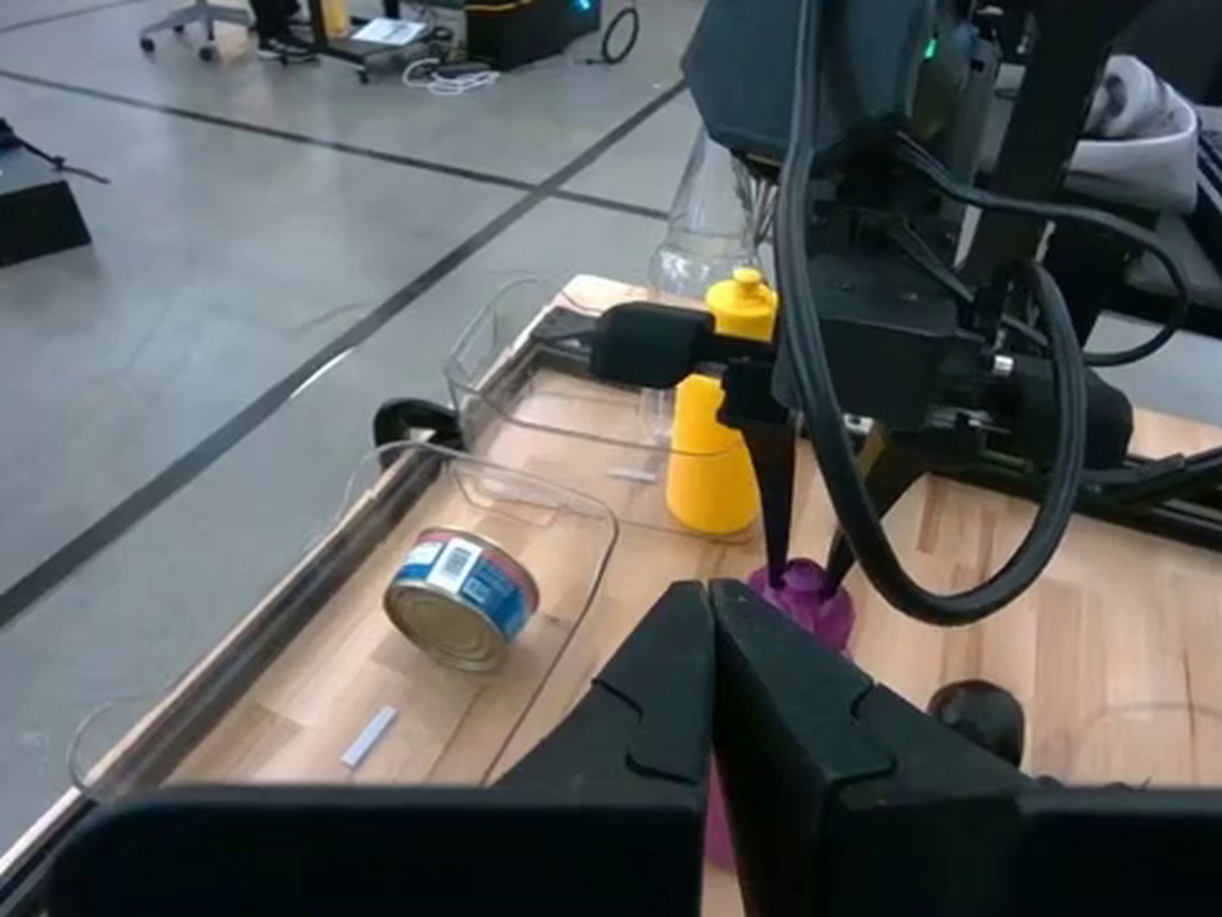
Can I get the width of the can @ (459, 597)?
Approximately 8cm.

